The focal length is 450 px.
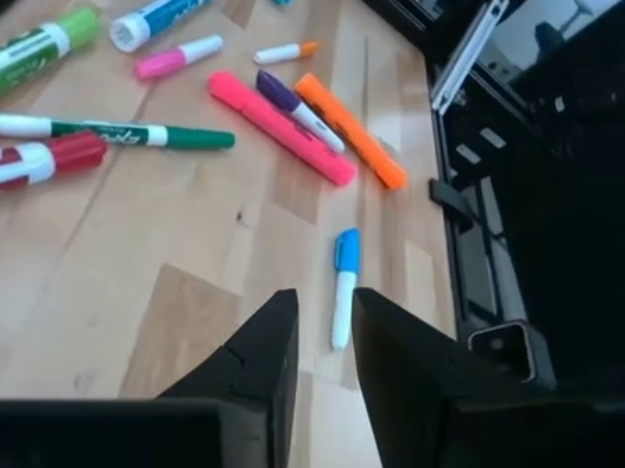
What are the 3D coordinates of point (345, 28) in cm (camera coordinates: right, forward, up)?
(3.4, 47.9, 21.8)

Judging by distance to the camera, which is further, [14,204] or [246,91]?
[246,91]

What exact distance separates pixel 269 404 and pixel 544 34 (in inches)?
153.75

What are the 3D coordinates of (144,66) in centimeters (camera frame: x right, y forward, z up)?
(-10.0, 26.3, 10.0)

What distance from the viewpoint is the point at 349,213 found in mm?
338

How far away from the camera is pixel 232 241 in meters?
0.26

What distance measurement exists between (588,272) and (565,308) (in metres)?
0.19

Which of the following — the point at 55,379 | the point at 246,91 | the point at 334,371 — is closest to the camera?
the point at 55,379

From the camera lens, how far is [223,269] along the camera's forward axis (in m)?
0.24

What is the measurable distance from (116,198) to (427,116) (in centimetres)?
38.5

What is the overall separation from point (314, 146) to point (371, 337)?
24.7 cm

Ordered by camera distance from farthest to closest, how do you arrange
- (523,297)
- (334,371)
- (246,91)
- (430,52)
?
(523,297), (430,52), (246,91), (334,371)

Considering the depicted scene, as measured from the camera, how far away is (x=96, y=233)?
207 millimetres

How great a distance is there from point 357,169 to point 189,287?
7.62 inches

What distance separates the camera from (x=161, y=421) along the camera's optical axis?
0.113 ft

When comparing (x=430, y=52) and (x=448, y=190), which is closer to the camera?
(x=448, y=190)

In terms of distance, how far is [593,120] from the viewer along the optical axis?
0.64m

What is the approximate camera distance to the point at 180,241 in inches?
9.23

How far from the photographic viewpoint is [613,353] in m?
1.81

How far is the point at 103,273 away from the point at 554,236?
2.39 m

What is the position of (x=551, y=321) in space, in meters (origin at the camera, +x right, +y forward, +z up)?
(1.061, 2.060, -0.388)

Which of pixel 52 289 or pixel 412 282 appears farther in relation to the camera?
pixel 412 282

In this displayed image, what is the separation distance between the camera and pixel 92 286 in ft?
0.64
